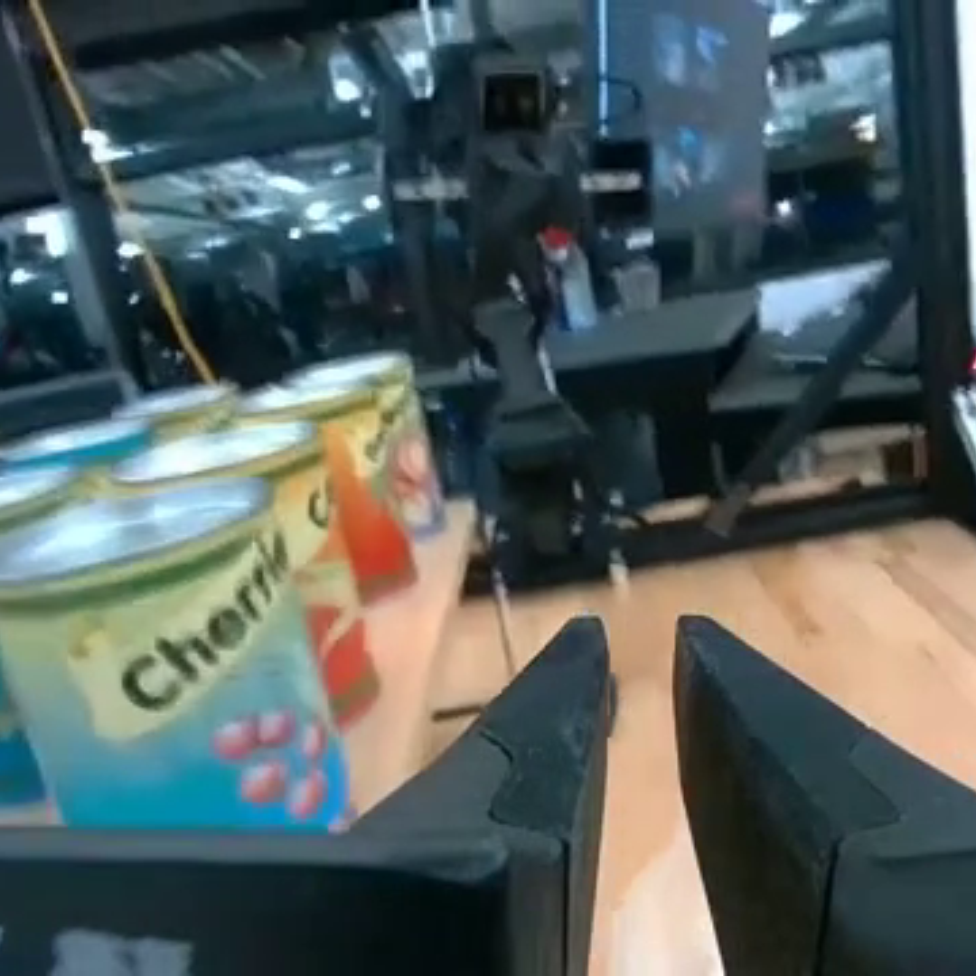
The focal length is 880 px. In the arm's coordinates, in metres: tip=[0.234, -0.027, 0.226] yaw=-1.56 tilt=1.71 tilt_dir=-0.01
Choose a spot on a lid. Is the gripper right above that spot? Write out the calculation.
Lid: at (120, 530)
Going straight down, the gripper lands: below the picture
Offset right in the picture: about -0.105 m
Offset up in the picture: about 0.084 m
Picture right, in the arm's axes = (cos(yaw), sin(yaw)) = (cos(-1.56), sin(-1.56)) = (0.011, -1.000)
Picture up, in the arm's axes = (-sin(yaw), cos(yaw)) = (1.000, 0.011)
Move = offset right * picture right + offset up * picture up = -0.105 * (0.011, -1.000) + 0.084 * (1.000, 0.011) = (0.083, 0.106) m
Target = tip + move = (0.234, -0.027) + (0.083, 0.106) = (0.317, 0.079) m
Distance to move = sqrt(0.083^2 + 0.106^2) = 0.135 m
Lined up (within 0.02 m)? 0.135 >= 0.02, so no
